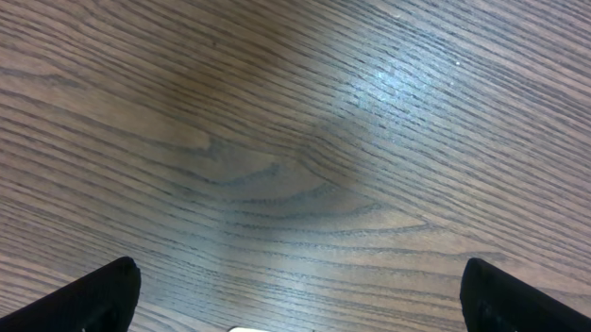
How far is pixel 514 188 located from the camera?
0.17 metres

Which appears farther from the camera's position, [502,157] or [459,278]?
[459,278]

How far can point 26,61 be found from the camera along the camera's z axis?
158 millimetres

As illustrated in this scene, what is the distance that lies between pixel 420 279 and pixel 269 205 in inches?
4.22

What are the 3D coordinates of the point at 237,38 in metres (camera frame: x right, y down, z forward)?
(-0.029, -0.064, 0.153)

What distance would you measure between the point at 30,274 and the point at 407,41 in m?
0.27

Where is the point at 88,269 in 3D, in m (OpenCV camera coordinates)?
(-0.133, 0.066, 0.195)

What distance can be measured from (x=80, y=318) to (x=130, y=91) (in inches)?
4.90

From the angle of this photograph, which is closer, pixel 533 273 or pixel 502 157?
pixel 502 157

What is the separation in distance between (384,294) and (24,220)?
0.748 feet

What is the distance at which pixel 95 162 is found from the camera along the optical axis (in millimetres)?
173

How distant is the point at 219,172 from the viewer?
0.569 feet

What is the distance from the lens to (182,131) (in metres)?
0.17

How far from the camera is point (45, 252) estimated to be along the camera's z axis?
0.627 ft

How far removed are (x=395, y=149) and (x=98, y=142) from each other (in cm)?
16.4

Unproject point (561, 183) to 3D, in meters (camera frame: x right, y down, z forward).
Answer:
(0.152, 0.010, 0.172)

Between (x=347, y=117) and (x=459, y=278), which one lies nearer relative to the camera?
(x=347, y=117)

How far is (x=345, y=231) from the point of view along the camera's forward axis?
0.601 feet

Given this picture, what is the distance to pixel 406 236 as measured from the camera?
0.602ft

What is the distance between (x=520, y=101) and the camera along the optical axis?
0.16m

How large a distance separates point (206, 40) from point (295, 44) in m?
0.04
